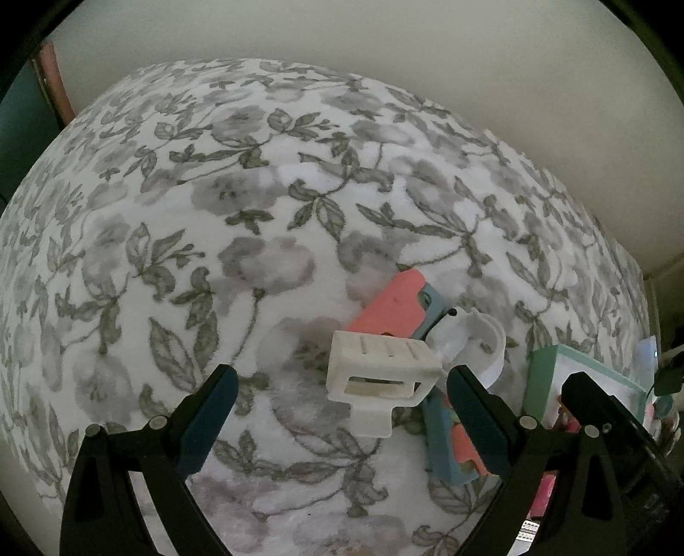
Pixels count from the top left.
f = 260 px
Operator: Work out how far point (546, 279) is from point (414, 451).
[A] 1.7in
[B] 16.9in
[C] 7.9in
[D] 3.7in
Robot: C
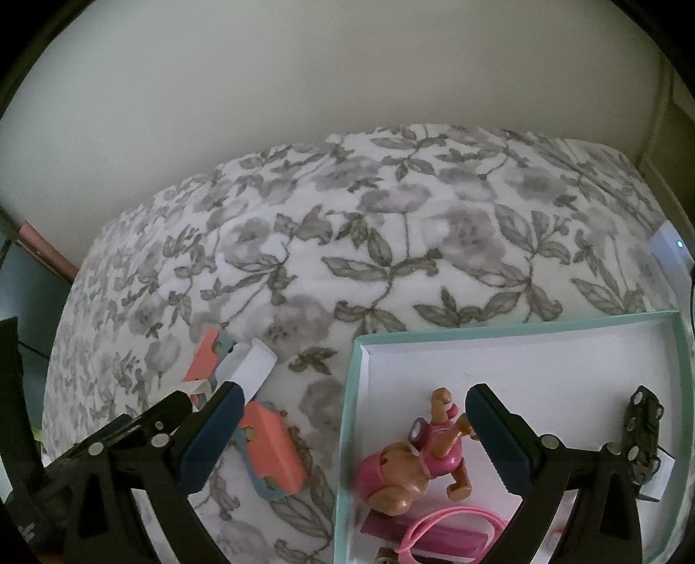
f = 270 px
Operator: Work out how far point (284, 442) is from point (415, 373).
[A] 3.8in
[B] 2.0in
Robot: A
